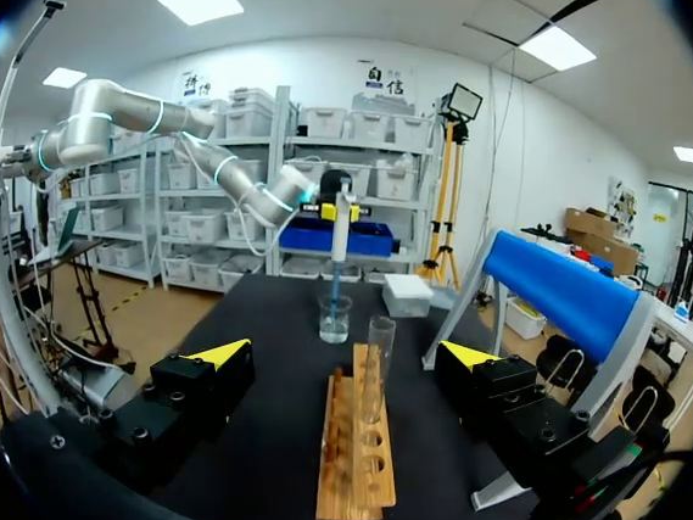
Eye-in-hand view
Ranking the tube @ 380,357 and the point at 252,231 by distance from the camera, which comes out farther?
The point at 252,231, it's more distant.

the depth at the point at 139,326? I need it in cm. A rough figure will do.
Approximately 146 centimetres.

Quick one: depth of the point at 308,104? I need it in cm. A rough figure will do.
Around 208 centimetres.

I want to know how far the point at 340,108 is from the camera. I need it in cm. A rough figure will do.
Depth: 161 centimetres.

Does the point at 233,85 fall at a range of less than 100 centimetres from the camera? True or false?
false

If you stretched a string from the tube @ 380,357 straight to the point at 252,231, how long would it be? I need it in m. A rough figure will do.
They're about 1.94 metres apart.

